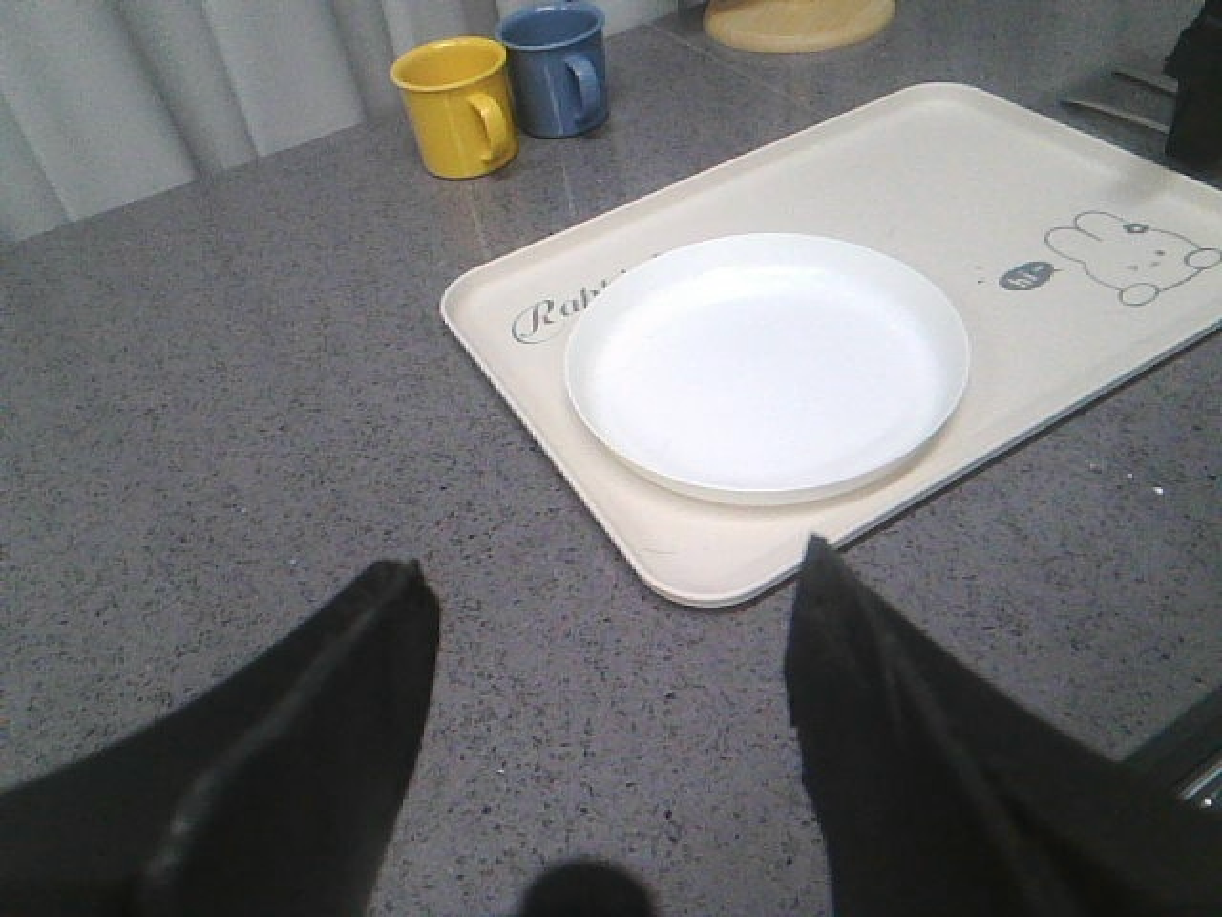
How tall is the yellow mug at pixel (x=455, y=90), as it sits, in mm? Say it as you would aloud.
sixty-seven millimetres
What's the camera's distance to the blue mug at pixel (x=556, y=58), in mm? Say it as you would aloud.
six hundred eight millimetres
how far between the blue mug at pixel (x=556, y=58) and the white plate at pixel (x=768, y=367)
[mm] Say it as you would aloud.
two hundred eighty-seven millimetres
